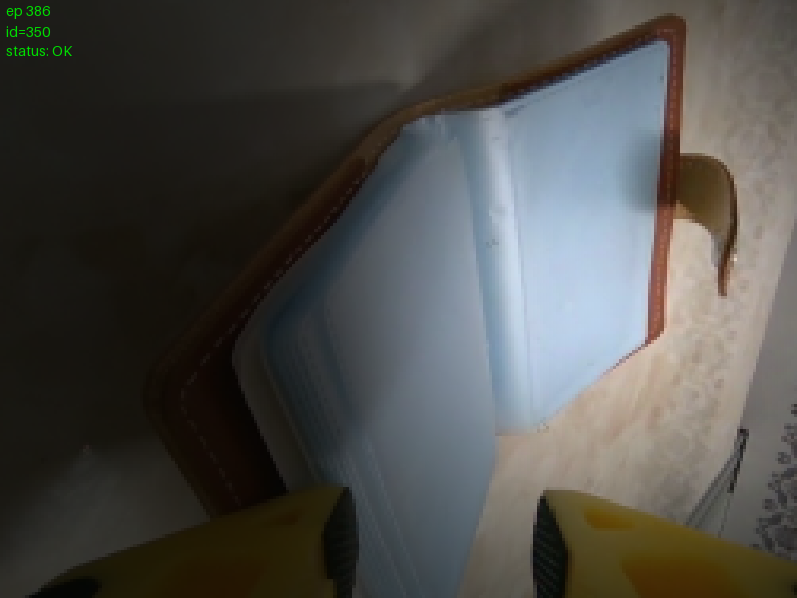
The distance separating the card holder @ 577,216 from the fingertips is 8.2 centimetres.
